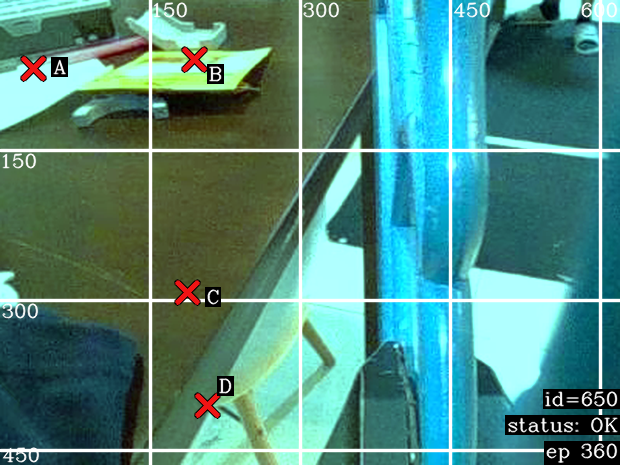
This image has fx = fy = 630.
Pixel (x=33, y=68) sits 57.3 cm from the camera.
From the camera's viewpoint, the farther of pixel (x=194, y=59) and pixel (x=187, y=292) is pixel (x=194, y=59).
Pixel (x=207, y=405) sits 29.5 cm from the camera.
